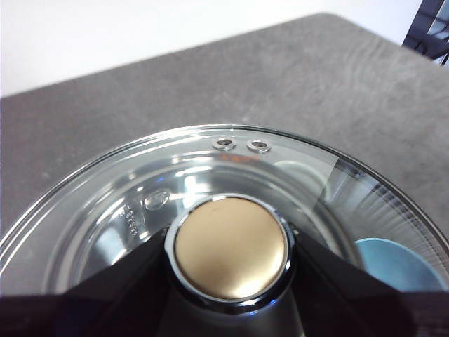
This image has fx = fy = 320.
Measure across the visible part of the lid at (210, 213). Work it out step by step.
Physical size ≈ 19.6 cm
Endpoints: (24, 213), (422, 213)
Size in the image = 422 − 24 = 398 px
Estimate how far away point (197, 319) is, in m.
0.10
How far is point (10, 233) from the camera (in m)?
0.15
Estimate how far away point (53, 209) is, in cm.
16.2
